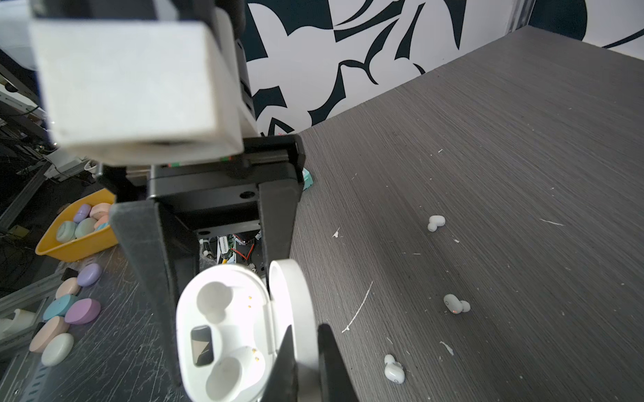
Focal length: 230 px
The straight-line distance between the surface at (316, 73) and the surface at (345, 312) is 53.7 cm.
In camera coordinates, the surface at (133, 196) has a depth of 10.9 cm.
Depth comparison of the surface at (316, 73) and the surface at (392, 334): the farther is the surface at (316, 73).
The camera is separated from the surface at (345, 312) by 32.6 cm.
